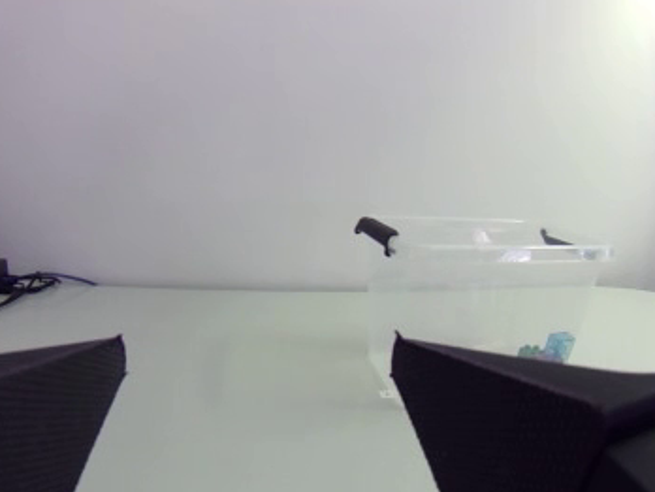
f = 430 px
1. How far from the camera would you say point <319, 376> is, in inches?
Roughly 19.4 inches.
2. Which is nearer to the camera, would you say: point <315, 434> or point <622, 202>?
Point <315, 434>.
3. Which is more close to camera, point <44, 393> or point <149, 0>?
Point <44, 393>.
